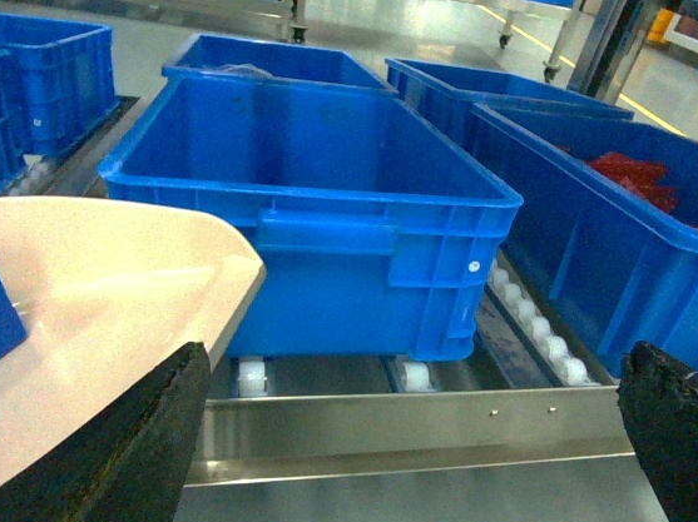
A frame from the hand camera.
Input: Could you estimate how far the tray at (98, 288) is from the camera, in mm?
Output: about 277 millimetres
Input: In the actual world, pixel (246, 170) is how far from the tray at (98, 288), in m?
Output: about 0.517 metres
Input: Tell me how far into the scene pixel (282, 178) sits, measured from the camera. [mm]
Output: about 788 millimetres
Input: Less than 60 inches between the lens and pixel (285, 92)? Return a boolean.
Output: true
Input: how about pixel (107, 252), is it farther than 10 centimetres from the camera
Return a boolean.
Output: true
